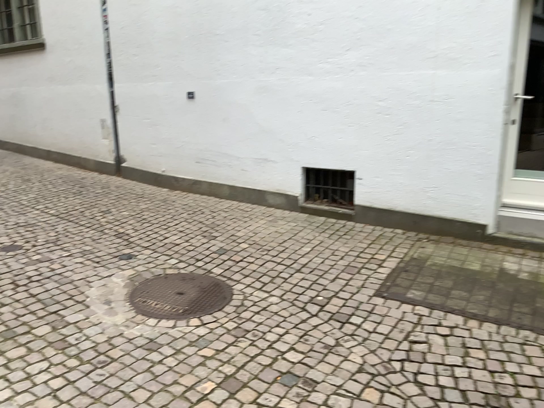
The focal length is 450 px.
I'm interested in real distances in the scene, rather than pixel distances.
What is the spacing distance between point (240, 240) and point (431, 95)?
7.04ft

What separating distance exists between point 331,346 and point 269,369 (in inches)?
17.2

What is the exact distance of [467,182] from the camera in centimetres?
394

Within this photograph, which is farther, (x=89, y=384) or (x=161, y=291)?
(x=161, y=291)

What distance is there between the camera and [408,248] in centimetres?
391

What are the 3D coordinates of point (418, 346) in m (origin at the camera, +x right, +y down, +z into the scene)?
(0.87, 0.82, 2.61)

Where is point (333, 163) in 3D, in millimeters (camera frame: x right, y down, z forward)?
(670, -411, 4582)

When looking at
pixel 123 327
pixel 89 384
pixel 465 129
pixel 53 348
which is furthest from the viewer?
pixel 465 129

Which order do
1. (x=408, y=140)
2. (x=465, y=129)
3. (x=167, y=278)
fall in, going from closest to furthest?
(x=167, y=278), (x=465, y=129), (x=408, y=140)

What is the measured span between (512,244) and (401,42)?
200cm

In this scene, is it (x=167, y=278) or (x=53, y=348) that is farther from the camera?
(x=167, y=278)

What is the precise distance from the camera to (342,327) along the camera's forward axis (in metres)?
2.83

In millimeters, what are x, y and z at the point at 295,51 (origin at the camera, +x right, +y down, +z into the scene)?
(283, -1553, 4582)

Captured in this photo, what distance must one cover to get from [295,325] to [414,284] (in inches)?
40.2

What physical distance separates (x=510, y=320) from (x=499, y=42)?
7.17 feet

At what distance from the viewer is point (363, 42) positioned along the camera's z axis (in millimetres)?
4188

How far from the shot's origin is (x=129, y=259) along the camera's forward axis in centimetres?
382

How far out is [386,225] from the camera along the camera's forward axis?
14.5 ft

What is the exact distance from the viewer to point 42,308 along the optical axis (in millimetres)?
2908

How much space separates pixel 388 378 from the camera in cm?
234

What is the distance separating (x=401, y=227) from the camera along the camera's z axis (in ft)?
14.2

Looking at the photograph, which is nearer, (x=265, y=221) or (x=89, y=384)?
(x=89, y=384)

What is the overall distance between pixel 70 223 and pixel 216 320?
7.97 ft
